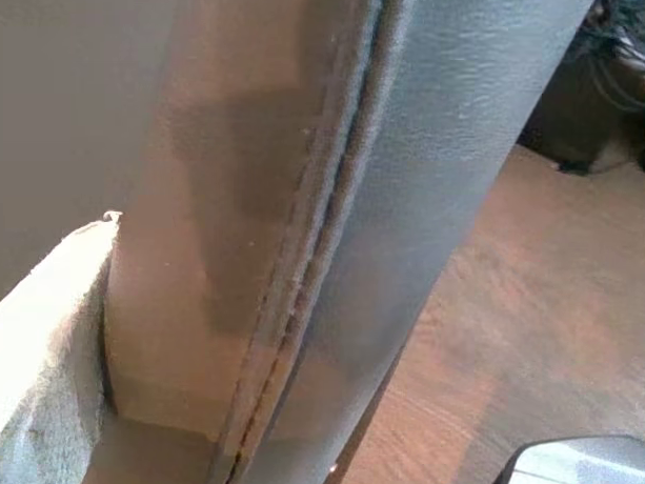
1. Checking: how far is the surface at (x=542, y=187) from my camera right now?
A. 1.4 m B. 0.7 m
A
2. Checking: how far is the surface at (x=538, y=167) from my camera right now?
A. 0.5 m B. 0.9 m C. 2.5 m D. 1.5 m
D
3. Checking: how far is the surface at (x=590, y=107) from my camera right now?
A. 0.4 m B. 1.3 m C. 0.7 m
B
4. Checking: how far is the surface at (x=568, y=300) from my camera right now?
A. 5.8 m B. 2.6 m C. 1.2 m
C
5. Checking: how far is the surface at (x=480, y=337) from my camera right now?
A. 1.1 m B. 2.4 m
A
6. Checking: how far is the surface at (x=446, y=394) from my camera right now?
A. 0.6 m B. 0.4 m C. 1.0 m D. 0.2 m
C
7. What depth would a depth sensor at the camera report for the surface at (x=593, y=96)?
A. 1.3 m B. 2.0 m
A
